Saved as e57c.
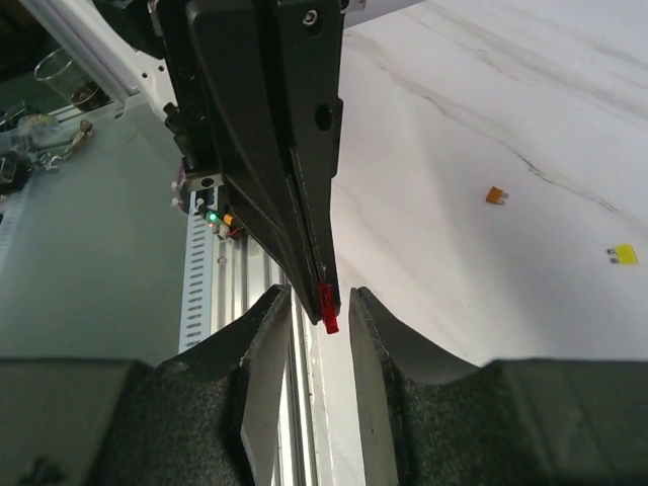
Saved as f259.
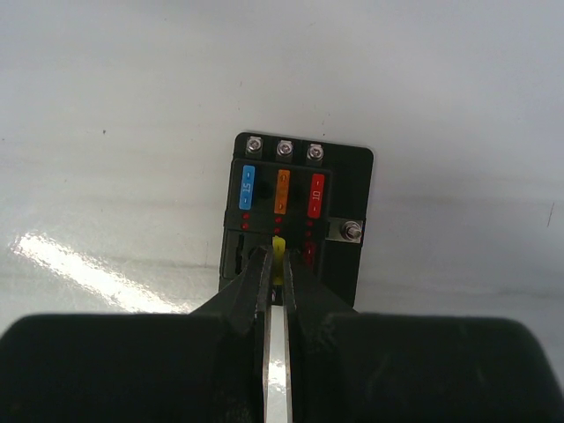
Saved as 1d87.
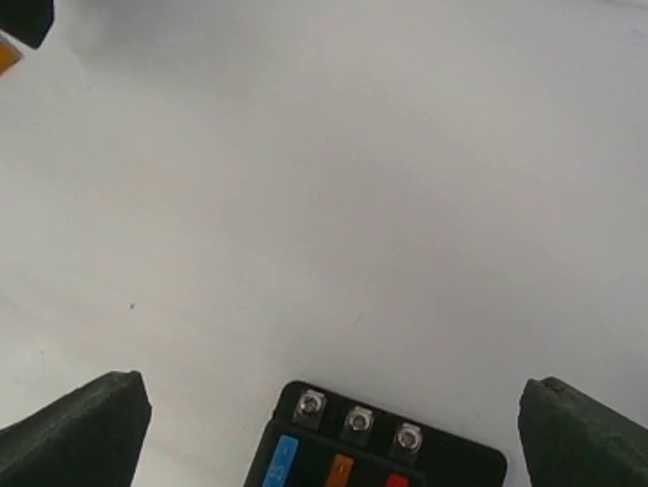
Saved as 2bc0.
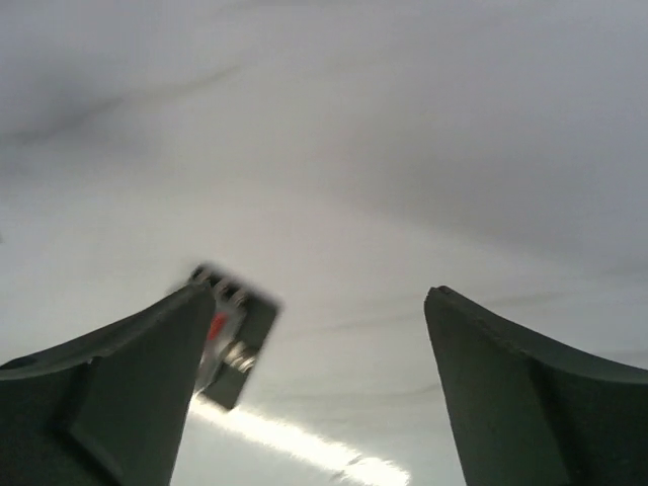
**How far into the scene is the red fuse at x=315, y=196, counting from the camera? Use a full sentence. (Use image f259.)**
The estimated depth of the red fuse at x=315, y=196 from the camera is 15.6 centimetres.

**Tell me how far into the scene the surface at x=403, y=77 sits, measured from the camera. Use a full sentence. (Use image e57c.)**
The picture puts the surface at x=403, y=77 at a depth of 57.2 centimetres.

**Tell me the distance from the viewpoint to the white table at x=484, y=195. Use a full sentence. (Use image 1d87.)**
The camera is separated from the white table at x=484, y=195 by 23.1 centimetres.

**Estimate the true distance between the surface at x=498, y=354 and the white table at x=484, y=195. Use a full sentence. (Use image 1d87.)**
The direct distance between the surface at x=498, y=354 and the white table at x=484, y=195 works out to 5.3 centimetres.

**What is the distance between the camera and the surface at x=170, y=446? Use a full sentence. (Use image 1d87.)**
Looking through the camera, the surface at x=170, y=446 is about 20.7 centimetres away.

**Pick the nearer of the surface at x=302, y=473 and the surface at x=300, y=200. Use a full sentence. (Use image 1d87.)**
For the surface at x=302, y=473 versus the surface at x=300, y=200, closer to the camera is the surface at x=302, y=473.

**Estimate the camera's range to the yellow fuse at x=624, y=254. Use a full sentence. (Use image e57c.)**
Looking through the camera, the yellow fuse at x=624, y=254 is about 36.6 centimetres away.

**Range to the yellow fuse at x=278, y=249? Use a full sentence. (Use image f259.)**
The camera is separated from the yellow fuse at x=278, y=249 by 14.0 centimetres.

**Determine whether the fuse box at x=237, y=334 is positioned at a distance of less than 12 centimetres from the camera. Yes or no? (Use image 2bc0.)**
no

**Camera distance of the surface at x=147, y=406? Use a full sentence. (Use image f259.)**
The distance from the camera to the surface at x=147, y=406 is 2.9 centimetres.

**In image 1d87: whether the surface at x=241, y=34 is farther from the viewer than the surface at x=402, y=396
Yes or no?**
yes

